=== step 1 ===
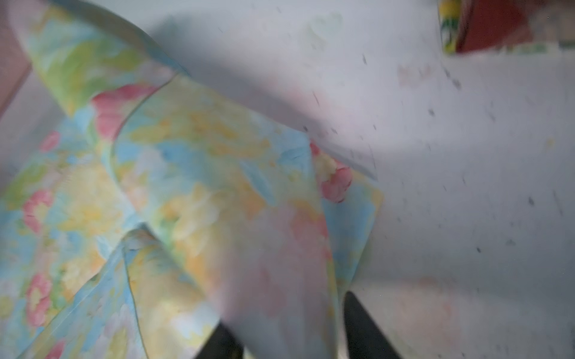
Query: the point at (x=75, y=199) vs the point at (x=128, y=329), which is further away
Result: the point at (x=75, y=199)
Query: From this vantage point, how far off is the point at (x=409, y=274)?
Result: 0.155 metres
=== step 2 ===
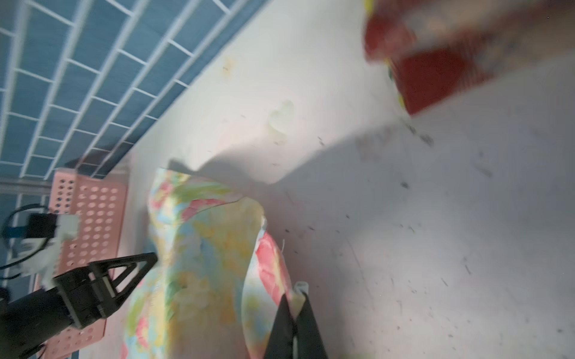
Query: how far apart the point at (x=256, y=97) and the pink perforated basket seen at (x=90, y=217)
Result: 0.412 metres
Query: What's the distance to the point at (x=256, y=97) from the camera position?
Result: 0.245 metres
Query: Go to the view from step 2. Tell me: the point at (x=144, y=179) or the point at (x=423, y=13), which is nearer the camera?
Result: the point at (x=423, y=13)
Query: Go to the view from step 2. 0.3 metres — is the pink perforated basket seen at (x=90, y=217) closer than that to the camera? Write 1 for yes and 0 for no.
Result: 0
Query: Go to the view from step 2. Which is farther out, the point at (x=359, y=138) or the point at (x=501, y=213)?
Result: the point at (x=359, y=138)
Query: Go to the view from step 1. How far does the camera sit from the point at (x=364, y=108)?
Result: 0.193 metres
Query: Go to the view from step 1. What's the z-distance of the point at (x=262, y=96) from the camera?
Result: 0.219 metres
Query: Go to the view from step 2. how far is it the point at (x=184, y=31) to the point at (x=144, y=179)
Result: 0.262 metres
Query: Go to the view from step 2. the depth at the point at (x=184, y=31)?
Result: 0.294 metres
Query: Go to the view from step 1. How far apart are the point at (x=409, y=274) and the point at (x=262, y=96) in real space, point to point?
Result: 0.206 metres
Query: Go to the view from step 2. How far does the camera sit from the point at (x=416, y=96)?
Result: 0.124 metres
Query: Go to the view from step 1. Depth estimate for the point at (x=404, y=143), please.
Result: 0.178 metres
